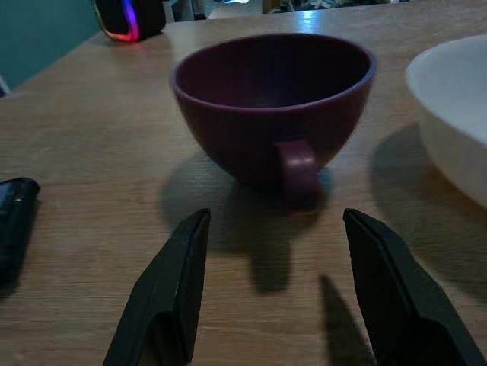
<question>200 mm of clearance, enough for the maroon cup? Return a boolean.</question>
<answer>true</answer>
